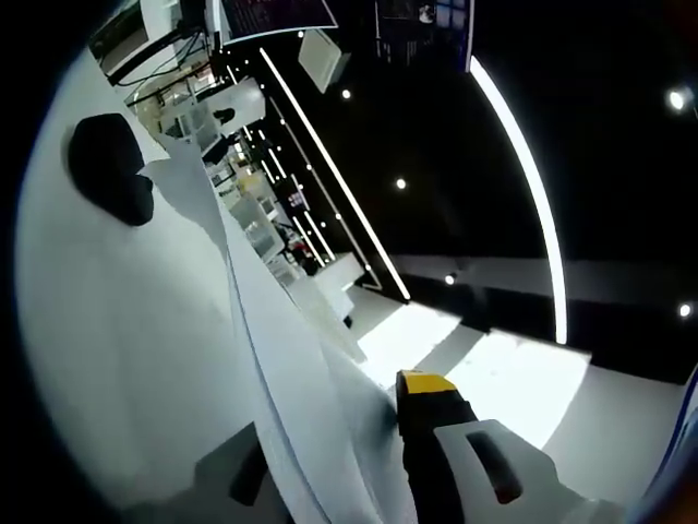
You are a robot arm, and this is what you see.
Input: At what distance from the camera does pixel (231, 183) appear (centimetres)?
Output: 335.4 centimetres or so.
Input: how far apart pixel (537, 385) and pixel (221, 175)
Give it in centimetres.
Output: Roughly 516.5 centimetres in a straight line.
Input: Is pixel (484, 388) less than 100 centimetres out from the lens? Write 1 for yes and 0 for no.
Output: 0
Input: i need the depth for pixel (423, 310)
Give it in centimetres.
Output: 461.0 centimetres.
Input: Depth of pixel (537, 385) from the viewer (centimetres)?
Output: The depth is 186.4 centimetres.
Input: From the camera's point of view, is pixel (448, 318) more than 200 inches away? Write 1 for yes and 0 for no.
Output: 0
